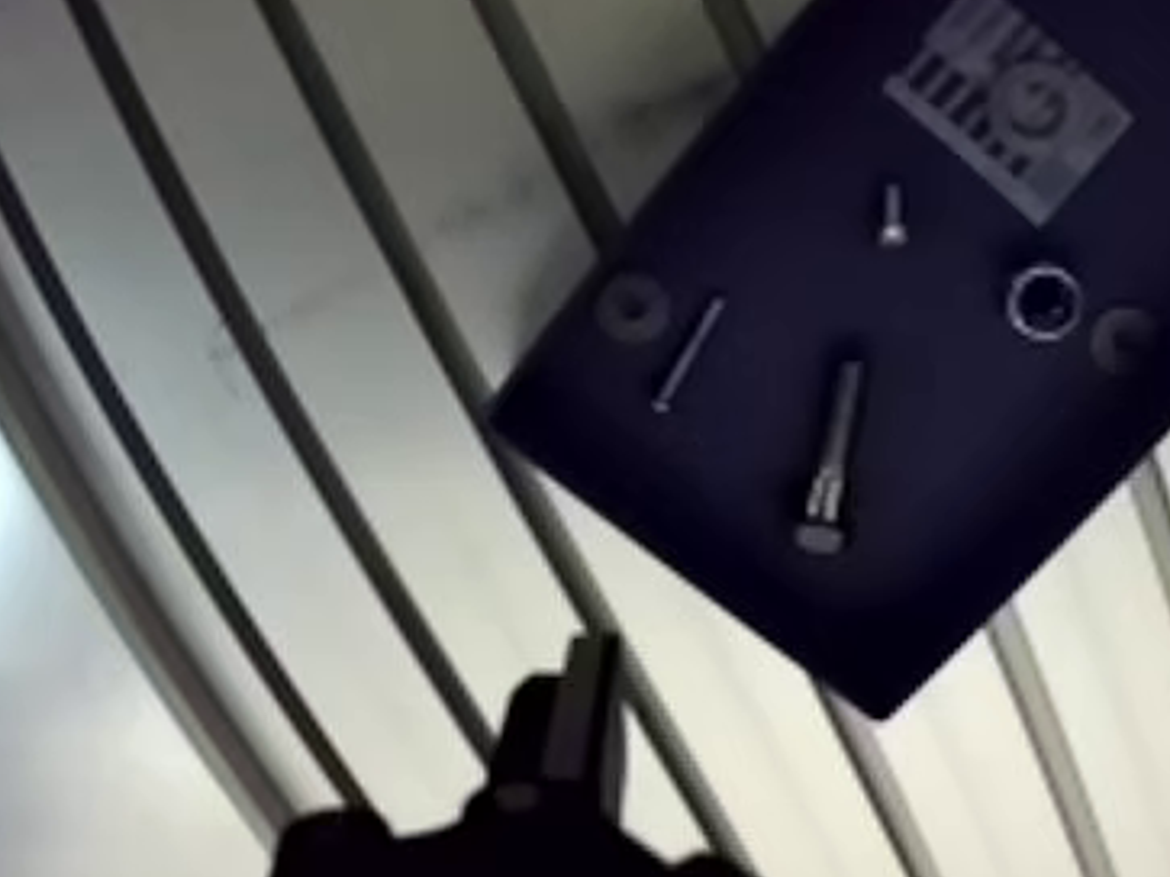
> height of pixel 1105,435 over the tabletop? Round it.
2 centimetres
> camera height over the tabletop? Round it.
30 centimetres
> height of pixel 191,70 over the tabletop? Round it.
0 centimetres
